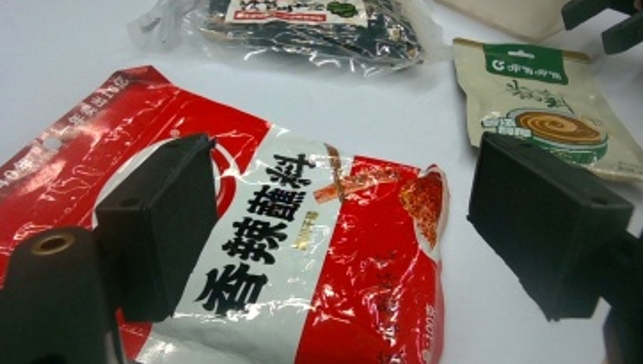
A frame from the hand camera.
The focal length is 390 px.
Say how far the point at (391, 39) is from the point at (71, 167). Give it in centimeters.

~25.1 cm

The point at (560, 205) further away than the point at (391, 39)? (yes/no)

no

How far are the point at (324, 57) and the point at (198, 322) from each other? Give it in centimeters.

~22.5 cm

what's the real distance the point at (560, 205) to the point at (603, 102)
Give it in centimeters.

~32.7 cm

Depth comparison between the point at (71, 167) and the point at (198, 322): which is farther?

the point at (71, 167)

